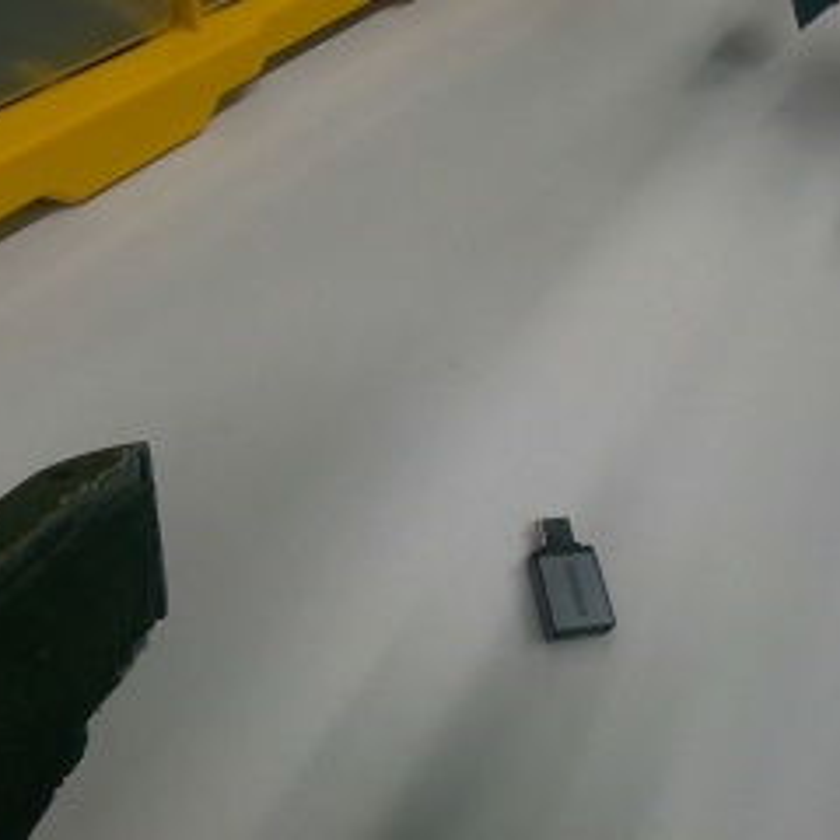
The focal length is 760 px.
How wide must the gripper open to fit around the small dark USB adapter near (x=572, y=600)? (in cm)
1.5cm
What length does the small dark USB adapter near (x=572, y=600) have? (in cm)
2.6cm
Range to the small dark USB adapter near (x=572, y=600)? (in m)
0.160m
